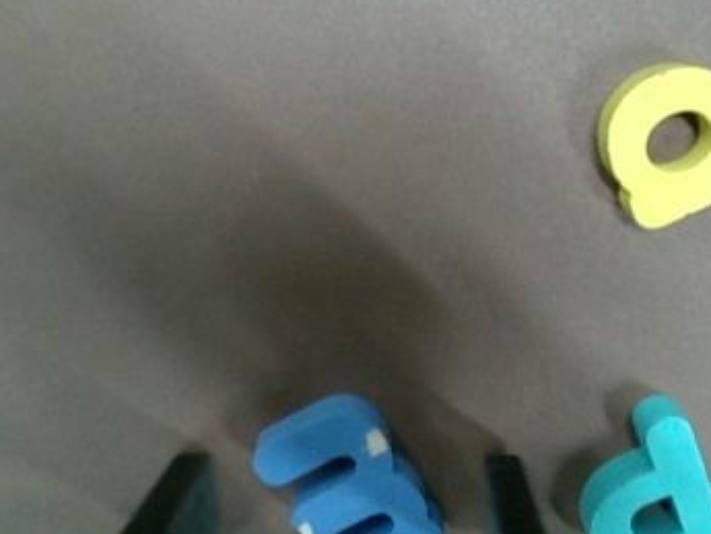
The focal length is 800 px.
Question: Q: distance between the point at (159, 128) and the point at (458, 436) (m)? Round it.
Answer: My estimate is 0.08 metres.

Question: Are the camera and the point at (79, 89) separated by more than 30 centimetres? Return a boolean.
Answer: false

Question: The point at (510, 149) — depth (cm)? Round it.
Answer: Somewhere near 14 centimetres.

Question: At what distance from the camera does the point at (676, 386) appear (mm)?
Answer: Maybe 150 millimetres.

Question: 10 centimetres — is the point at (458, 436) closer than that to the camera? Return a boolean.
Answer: false

